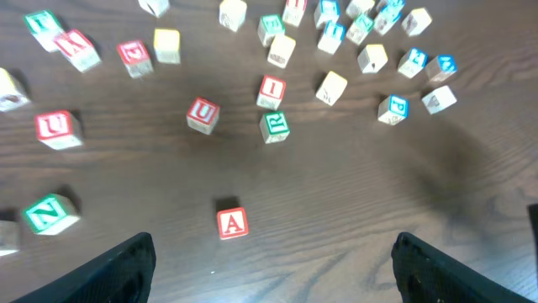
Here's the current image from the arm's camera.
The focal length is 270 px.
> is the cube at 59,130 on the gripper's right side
No
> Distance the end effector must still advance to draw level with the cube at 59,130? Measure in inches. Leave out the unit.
7.8
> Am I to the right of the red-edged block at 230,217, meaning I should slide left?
Yes
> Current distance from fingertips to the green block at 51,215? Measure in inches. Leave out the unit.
10.7
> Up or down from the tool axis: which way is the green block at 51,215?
down
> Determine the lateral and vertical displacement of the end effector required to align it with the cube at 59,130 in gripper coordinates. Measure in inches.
left 8.9, down 1.3
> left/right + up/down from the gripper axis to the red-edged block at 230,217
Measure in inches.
left 1.7, down 4.9
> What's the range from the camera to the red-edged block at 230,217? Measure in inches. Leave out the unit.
11.9
